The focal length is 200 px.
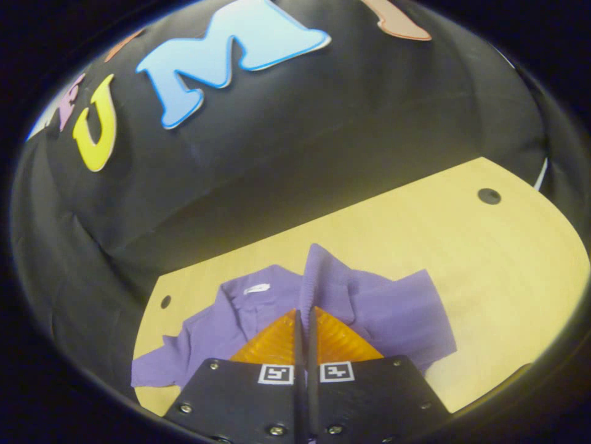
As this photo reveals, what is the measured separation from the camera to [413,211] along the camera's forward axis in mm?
323

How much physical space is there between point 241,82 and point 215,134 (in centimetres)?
12.4

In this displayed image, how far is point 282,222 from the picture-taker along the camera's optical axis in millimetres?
474

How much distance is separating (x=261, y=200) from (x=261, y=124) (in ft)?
0.61

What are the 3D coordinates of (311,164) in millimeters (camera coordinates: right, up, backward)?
(31, 128, -375)

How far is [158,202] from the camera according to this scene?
437mm

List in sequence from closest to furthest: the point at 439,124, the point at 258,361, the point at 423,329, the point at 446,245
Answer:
the point at 258,361, the point at 423,329, the point at 446,245, the point at 439,124

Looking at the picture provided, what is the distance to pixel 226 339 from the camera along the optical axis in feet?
0.89

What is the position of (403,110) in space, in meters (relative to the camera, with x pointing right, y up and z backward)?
(0.206, 0.249, -0.285)

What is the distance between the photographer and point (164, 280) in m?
0.56

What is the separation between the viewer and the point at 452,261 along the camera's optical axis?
214 millimetres

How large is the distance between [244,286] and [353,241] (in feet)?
0.75

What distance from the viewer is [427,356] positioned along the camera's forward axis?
11.8 cm

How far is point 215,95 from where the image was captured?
0.27 m

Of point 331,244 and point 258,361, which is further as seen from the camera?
point 331,244

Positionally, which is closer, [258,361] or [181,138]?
[258,361]

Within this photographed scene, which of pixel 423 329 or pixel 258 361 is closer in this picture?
pixel 258 361

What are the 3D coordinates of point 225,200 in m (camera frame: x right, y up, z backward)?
(-0.162, 0.056, -0.433)

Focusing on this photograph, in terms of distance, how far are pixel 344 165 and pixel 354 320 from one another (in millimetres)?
317

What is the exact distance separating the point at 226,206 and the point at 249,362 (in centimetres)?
41.7

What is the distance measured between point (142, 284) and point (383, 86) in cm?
115.1

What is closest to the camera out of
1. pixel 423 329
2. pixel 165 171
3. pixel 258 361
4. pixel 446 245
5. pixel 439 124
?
pixel 258 361

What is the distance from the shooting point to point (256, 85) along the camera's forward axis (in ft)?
0.86
